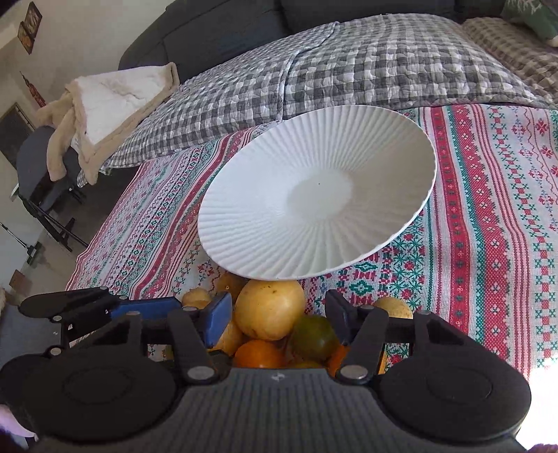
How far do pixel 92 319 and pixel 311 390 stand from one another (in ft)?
0.566

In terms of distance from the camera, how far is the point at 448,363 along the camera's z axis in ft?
0.167

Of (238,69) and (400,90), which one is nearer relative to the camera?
(400,90)

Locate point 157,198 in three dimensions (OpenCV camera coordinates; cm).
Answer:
(-20.1, -6.4, 40.1)

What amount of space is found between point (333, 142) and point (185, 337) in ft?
0.765

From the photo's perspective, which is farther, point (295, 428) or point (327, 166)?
point (327, 166)

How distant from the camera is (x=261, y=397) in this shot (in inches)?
1.91

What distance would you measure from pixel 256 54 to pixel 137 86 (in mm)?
742

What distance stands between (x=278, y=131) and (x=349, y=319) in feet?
0.787

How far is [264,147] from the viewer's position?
279 millimetres

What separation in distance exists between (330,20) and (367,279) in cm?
78.9

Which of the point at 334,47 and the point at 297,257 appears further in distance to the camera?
the point at 334,47

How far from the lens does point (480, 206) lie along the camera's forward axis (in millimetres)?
154

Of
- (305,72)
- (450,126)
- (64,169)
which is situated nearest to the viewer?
(450,126)

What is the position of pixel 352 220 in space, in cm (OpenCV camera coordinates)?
(5.8, -1.3, 19.5)

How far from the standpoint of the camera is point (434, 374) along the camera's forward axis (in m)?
0.048

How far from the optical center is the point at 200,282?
23.8cm

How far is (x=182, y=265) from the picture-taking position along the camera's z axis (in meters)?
0.260

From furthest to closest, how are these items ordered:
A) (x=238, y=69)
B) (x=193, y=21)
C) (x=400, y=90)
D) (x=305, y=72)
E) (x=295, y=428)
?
1. (x=193, y=21)
2. (x=238, y=69)
3. (x=305, y=72)
4. (x=400, y=90)
5. (x=295, y=428)

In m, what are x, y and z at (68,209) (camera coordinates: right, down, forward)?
(-2.246, -0.289, 2.121)

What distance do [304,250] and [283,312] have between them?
4.9 cm

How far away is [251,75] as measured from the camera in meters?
0.396

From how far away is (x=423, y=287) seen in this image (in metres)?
0.146
